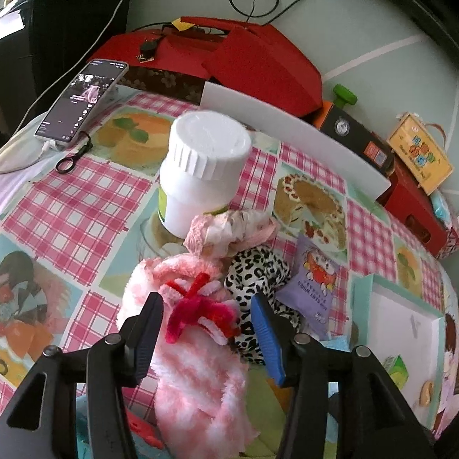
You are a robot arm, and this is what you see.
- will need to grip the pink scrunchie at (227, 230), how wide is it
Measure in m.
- 0.032 m
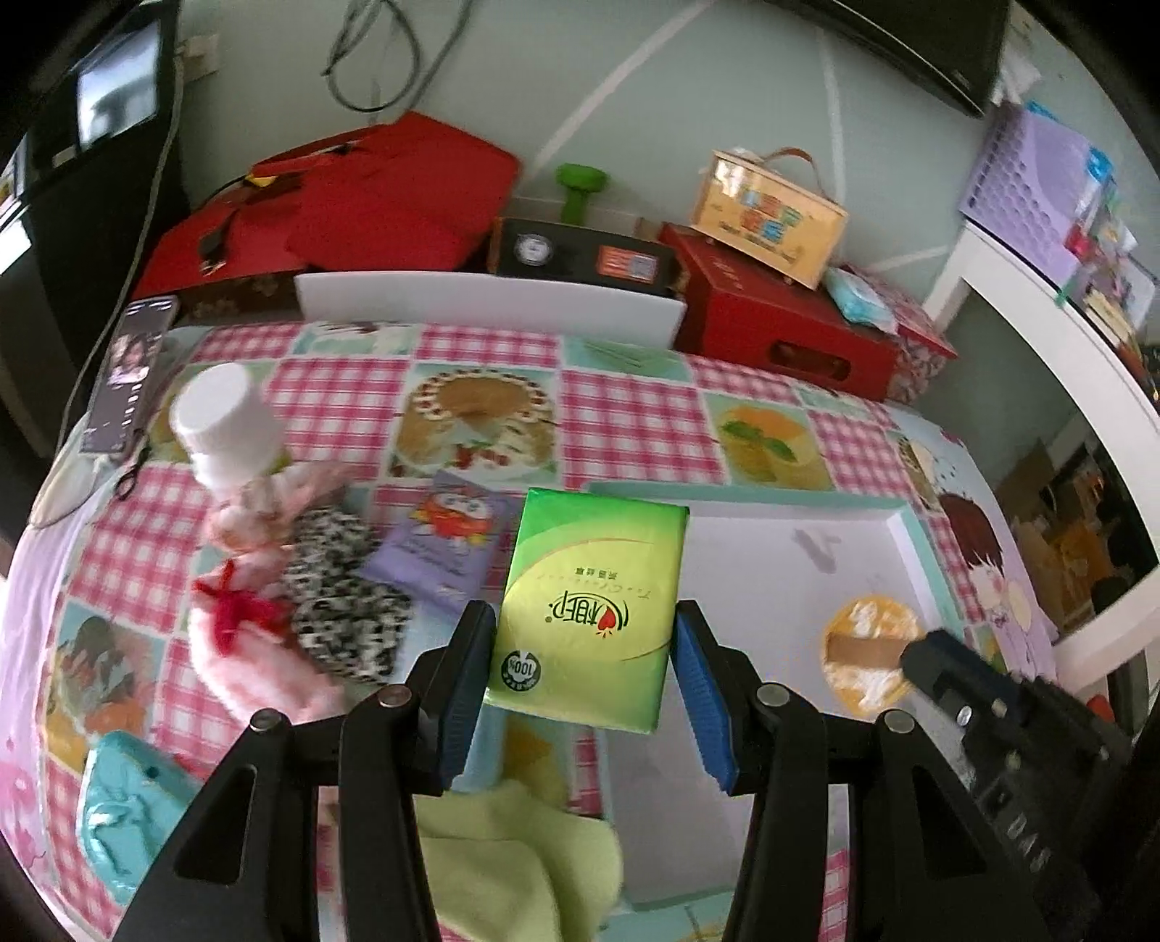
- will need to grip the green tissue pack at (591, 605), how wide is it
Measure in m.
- 0.045 m
